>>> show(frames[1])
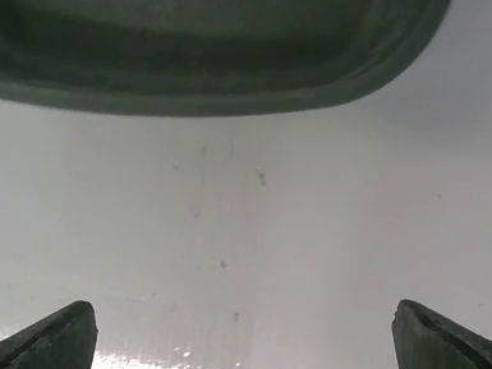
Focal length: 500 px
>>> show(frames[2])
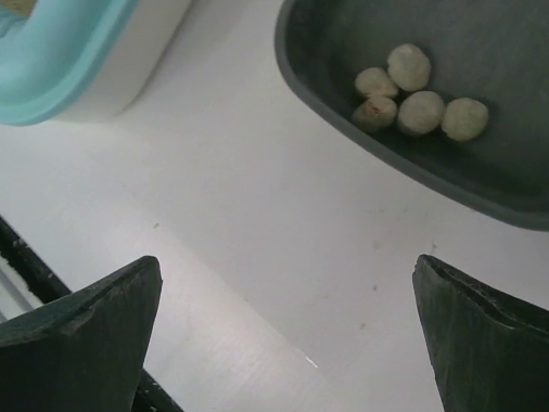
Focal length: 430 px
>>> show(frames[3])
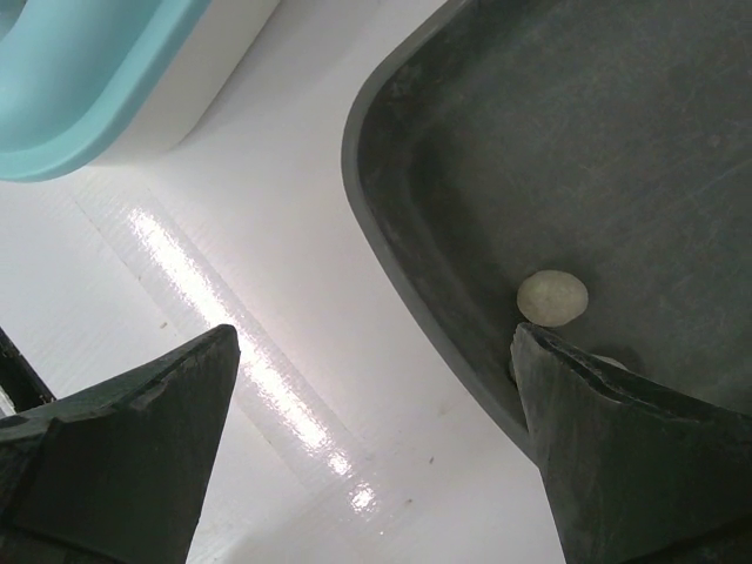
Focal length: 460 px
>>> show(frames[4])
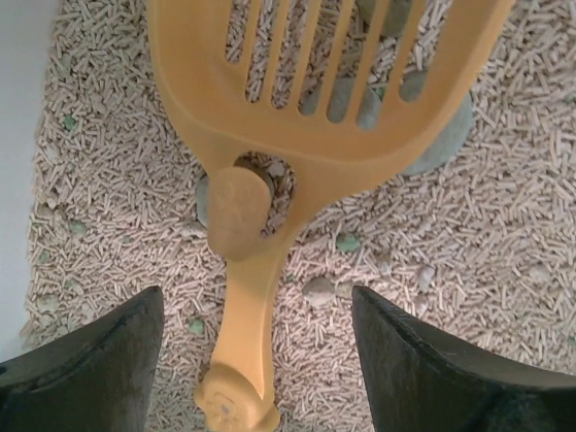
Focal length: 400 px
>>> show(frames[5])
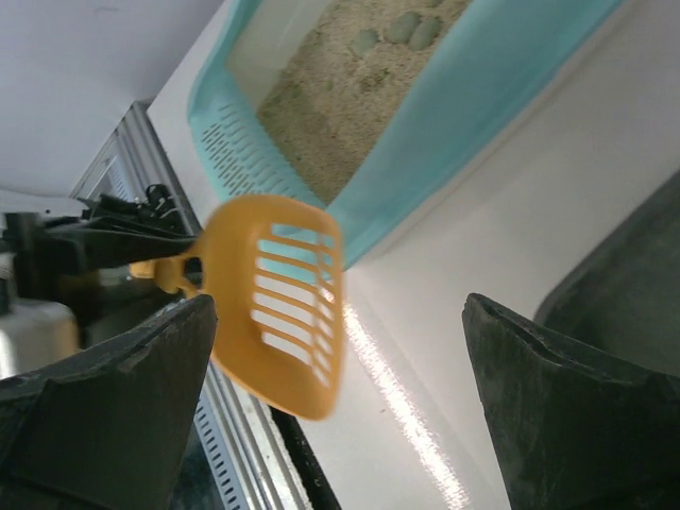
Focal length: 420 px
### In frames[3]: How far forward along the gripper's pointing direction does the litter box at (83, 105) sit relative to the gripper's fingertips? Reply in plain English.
Around 0.115 meters forward.

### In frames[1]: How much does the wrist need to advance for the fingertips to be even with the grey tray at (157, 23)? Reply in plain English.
0.176 meters forward.

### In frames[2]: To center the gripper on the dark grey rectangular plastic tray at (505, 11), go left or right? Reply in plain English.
Right, no doubt.

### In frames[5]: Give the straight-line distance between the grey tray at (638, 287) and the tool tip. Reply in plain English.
roughly 0.290 meters

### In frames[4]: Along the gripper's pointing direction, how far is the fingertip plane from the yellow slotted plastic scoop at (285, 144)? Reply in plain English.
0.026 meters along the approach axis.

